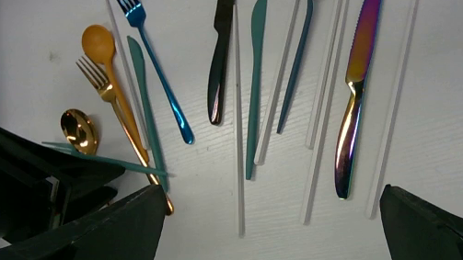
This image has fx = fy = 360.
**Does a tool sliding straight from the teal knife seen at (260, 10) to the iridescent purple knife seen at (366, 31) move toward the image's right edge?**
Yes.

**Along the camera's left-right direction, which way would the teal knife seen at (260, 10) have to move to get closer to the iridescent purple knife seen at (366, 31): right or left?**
Right.

